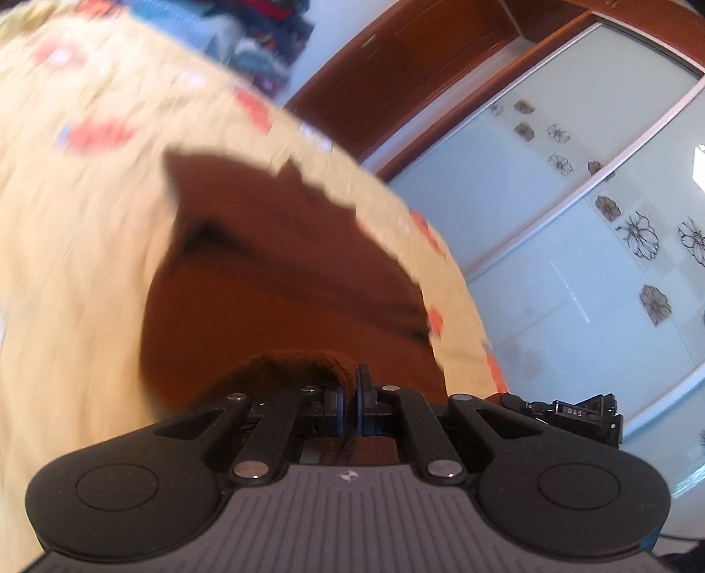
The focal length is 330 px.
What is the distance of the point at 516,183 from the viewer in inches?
45.56

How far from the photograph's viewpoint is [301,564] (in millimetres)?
38

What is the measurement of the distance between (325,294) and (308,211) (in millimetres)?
144

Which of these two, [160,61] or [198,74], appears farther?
[198,74]

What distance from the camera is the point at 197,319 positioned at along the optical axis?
228 millimetres

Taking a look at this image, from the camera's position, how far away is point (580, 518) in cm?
3.9

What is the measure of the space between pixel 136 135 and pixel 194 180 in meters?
0.09

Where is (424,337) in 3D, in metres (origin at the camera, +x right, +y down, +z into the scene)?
(0.116, 0.066, 0.497)

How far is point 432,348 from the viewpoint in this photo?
495 mm

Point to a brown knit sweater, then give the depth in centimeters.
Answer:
(282,282), 32.8 centimeters

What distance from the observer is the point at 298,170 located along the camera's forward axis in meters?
0.48

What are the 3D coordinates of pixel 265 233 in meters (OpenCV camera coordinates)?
(-0.091, -0.066, 0.348)

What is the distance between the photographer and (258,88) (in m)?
1.76

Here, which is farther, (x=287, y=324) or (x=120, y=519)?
(x=287, y=324)

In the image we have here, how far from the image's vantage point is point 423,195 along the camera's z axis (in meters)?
1.52

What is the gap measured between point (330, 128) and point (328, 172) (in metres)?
2.16

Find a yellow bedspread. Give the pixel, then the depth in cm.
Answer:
(79, 247), 17.6 cm

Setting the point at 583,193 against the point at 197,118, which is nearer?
the point at 197,118

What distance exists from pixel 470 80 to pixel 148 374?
2933 mm
